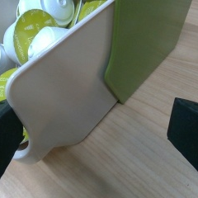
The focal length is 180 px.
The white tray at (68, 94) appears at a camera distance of 10.4 cm.
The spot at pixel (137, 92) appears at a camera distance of 20.5 cm.
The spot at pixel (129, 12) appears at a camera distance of 11.8 cm.
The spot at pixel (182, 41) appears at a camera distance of 25.5 cm.
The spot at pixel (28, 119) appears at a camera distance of 8.7 cm.
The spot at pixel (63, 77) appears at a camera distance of 9.3 cm.
